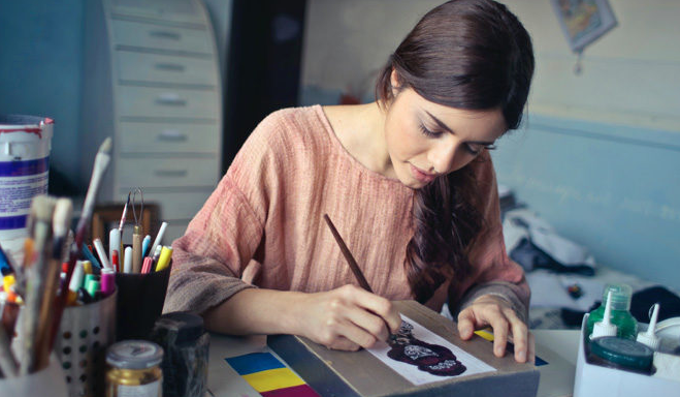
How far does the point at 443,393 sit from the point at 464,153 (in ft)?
1.38

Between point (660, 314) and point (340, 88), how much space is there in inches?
76.7

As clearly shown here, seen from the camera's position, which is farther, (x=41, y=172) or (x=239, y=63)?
(x=239, y=63)

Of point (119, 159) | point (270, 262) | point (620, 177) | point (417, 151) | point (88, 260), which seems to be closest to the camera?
point (88, 260)

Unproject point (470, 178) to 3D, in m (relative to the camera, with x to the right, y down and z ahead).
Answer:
(0.27, -0.04, 1.33)

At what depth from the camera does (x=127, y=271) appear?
77 centimetres

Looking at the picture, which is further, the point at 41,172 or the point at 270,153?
the point at 270,153

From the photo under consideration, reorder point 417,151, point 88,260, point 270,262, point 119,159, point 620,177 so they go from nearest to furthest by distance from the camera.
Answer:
1. point 88,260
2. point 417,151
3. point 270,262
4. point 620,177
5. point 119,159

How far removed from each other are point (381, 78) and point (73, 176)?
109 inches

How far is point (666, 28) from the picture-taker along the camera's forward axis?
222 cm

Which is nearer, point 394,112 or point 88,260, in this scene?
point 88,260

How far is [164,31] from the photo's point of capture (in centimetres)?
313

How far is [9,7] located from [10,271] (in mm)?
2988

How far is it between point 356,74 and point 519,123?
2.21m

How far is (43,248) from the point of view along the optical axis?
1.63 feet

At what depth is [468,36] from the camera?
958 millimetres

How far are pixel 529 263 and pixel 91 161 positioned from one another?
7.38ft

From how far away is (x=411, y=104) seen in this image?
1026 millimetres

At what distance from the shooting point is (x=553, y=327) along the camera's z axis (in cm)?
191

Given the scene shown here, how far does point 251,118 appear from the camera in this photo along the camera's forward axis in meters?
3.48

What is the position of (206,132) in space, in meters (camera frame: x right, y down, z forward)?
(-0.69, -0.34, 3.27)

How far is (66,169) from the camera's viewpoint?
11.3 ft

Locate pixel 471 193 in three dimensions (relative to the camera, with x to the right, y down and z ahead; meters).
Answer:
(0.28, -0.01, 1.34)
